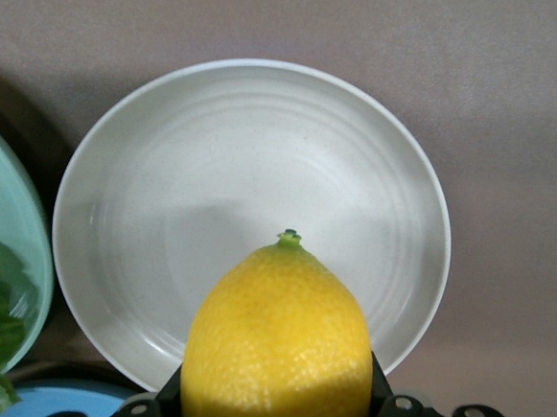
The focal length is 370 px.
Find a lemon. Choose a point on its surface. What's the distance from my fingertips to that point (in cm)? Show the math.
Where the fingertips would meet: at (281, 363), depth ≈ 16.4 cm
Lemon: at (277, 373), depth ≈ 10.4 cm
Forward = object depth - fingertip depth = 10.4 - 16.4 = -6.0 cm
Right of the fingertips ≈ 0.3 cm
Down from the fingertips ≈ -1.9 cm
Straight-line distance = √(forward² + right² + down²) = √((-6.0)² + 0.3² + (-1.9)²) = 6.3 cm
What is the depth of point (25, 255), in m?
0.212
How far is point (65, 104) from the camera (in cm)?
19.2
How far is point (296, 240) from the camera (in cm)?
15.3
